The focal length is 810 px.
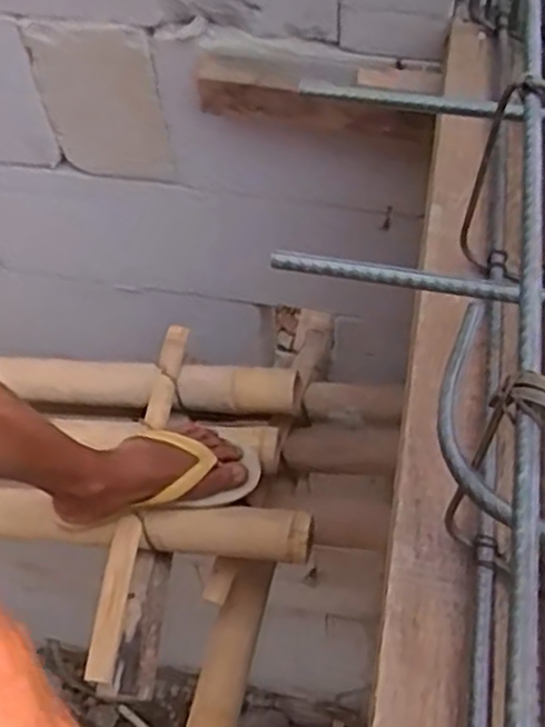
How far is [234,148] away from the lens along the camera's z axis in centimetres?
89.9

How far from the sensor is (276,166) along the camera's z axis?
911 mm

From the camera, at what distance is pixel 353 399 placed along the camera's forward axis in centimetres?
111.3

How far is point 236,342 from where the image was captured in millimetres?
1159

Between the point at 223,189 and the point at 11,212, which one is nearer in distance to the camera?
the point at 223,189

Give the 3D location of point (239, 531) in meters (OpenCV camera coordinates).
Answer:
(-0.037, 0.192, 0.928)

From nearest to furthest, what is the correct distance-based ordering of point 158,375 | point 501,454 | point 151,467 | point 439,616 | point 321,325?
point 439,616
point 501,454
point 151,467
point 158,375
point 321,325

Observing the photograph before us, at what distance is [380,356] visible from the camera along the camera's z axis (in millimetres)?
1108

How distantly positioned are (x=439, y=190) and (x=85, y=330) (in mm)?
717

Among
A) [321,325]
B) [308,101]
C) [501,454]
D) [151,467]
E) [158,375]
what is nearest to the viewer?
[501,454]

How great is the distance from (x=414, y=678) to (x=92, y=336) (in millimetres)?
902

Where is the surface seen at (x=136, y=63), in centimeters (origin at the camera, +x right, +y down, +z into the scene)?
(-13.7, -30.4, 83.4)

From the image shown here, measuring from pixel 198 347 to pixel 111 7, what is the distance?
507 millimetres

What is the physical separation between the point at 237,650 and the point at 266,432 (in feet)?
0.944

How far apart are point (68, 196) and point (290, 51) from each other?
0.368 metres

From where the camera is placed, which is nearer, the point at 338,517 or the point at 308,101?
the point at 308,101

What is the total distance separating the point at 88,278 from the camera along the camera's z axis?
3.693 feet

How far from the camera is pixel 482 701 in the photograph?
37.0cm

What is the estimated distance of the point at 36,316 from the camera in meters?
1.199

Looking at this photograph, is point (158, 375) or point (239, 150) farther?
point (158, 375)

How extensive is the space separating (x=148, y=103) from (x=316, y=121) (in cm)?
20.2

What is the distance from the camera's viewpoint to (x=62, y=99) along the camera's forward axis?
88.5 centimetres

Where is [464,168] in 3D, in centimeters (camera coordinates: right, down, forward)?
(14.6, -14.8, 60.8)
